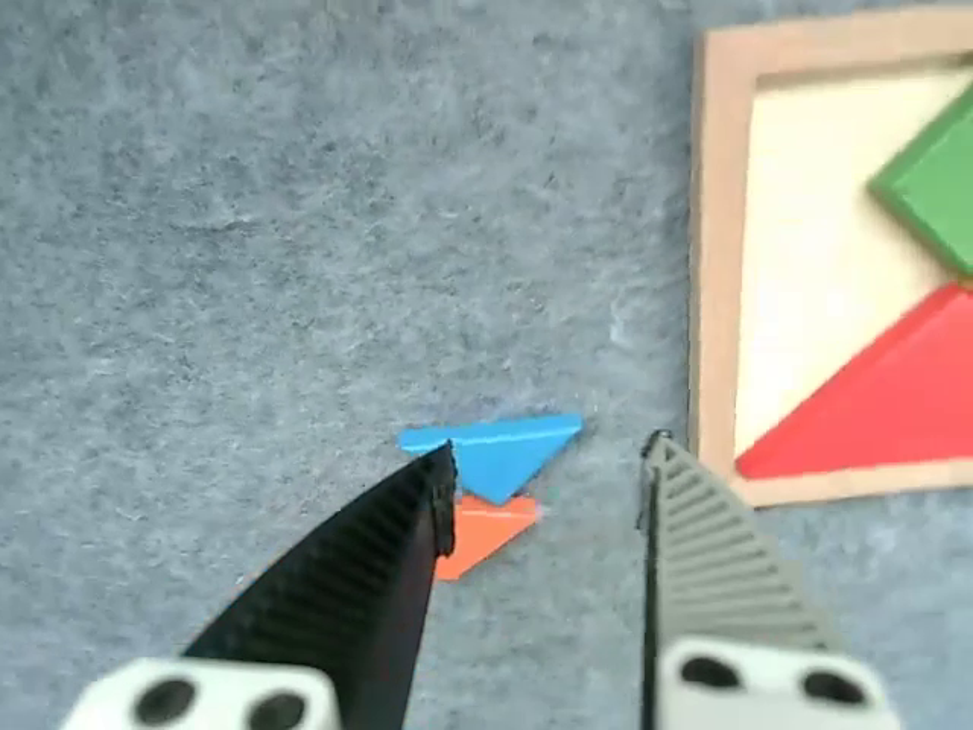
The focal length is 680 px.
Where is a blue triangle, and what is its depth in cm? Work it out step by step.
Pixel: (494, 441)
Edge pixels: (490, 421), (497, 503)
Size in the image = √((497 − 490)² + (503 − 421)²) = 82 px
Actual size ≈ 2.3 cm
Depth = focal length × actual size / size in the image = 680 × 2.3 / 82 = 19.1 cm
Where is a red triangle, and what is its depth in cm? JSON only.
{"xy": [882, 411], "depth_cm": 17.1}
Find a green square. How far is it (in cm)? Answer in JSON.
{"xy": [931, 180], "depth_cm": 14.4}
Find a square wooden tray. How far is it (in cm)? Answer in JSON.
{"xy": [715, 244], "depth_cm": 15.3}
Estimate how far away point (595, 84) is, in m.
0.146
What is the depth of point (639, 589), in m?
0.211
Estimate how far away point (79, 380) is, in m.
0.180
